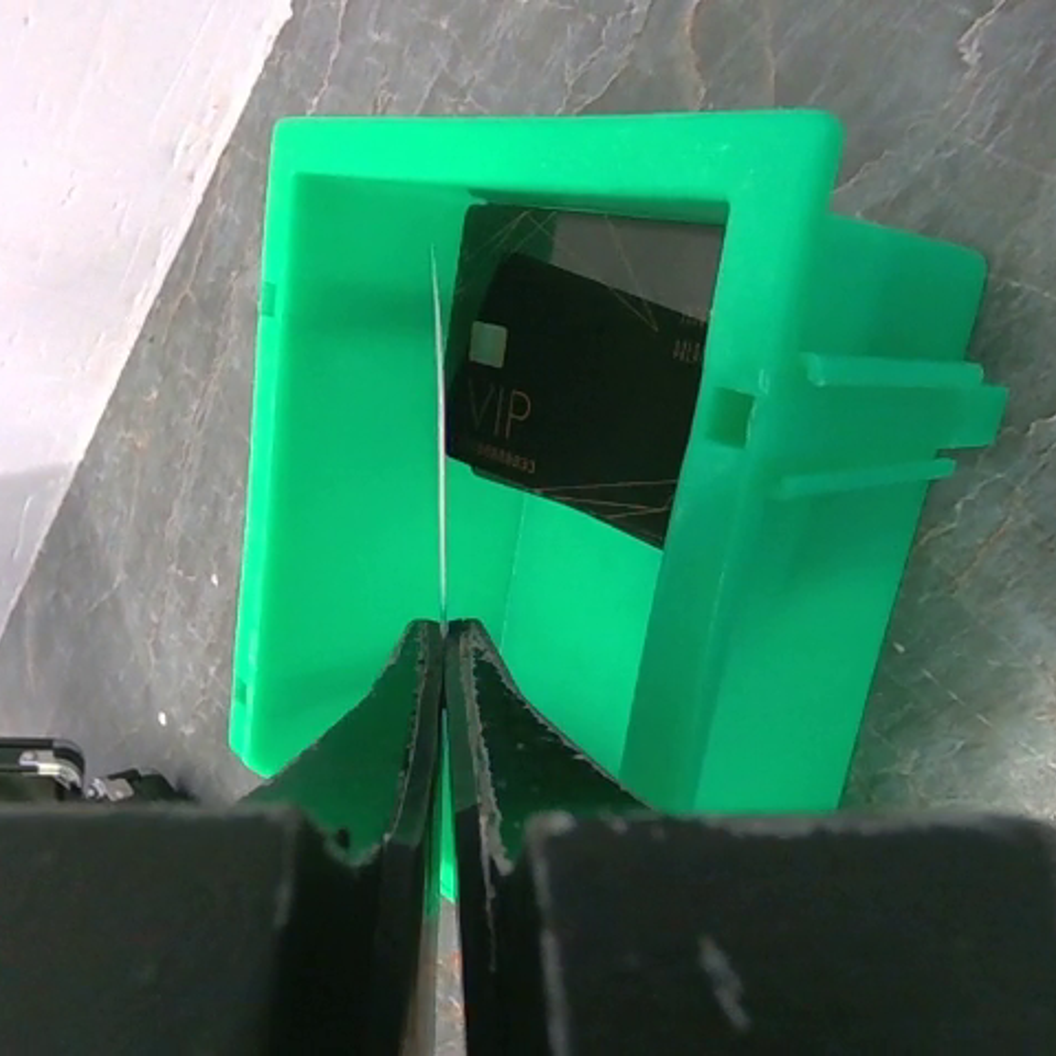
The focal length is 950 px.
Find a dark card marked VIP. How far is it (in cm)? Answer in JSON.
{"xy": [577, 397], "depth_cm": 18.6}
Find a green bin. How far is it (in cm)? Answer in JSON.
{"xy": [342, 441], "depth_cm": 20.8}
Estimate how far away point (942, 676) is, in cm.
17.6
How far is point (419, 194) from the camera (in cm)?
19.5
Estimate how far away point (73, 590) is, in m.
0.536
